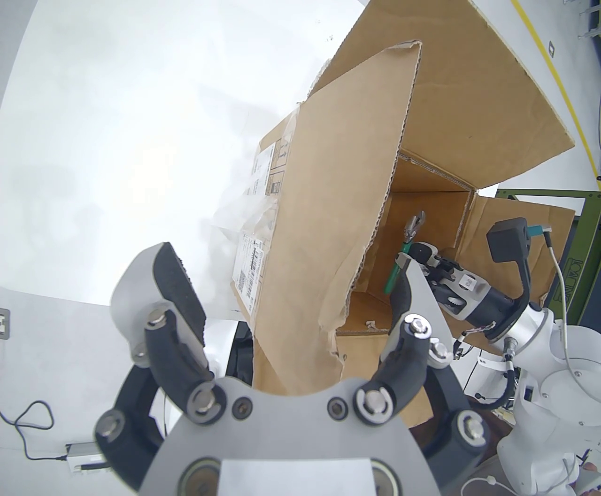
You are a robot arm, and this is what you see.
Depth of the point at (207, 134) from the viewer? Give it in cm. Just the number.
=> 32.0
which one is more distant the point at (193, 390) or the point at (385, 253)
=> point at (385, 253)
Is it more than 80 centimetres from the camera to the point at (478, 185)?
=> No
Estimate how far from the lens the point at (400, 345) is. Give it in cm. Just the number.
=> 7.8
Let me know the depth of the point at (127, 427). Give it in cm. Just the number.
=> 6.0
What is the distance between the camera and the point at (426, 335)? Give it in cm. Just the number.
=> 7.8
